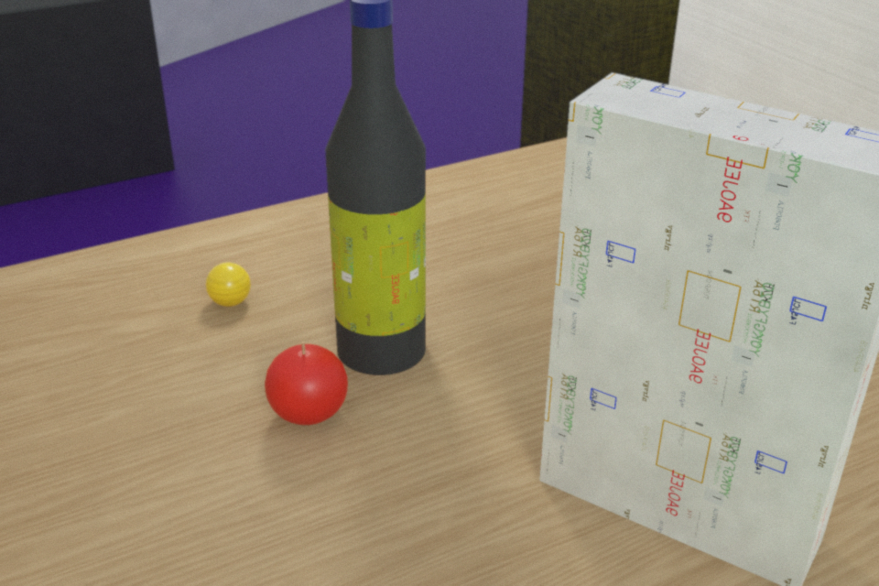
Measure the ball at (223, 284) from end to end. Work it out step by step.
Physical span: about 3.8 cm
Edges: (206, 284), (250, 284)
Apparent span = 250 - 206 = 44 px
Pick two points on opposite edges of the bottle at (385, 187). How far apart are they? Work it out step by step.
Physical span: about 7.3 cm
Edges: (328, 187), (425, 187)
Apparent span = 425 - 328 = 97 px
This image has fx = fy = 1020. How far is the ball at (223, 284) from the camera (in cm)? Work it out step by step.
Depth = focal length * physical span / apparent span = 1020 * 3.8 / 44 = 88.1 cm
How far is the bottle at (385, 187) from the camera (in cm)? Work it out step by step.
Depth = focal length * physical span / apparent span = 1020 * 7.3 / 97 = 76.8 cm
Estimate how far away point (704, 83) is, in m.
1.241
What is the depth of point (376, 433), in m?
0.777
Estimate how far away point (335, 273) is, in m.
0.808
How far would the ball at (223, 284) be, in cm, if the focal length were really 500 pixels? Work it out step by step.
Depth = focal length * physical span / apparent span = 500 * 3.8 / 44 = 43.2 cm
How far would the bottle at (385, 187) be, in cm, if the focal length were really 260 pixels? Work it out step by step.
Depth = focal length * physical span / apparent span = 260 * 7.3 / 97 = 19.6 cm
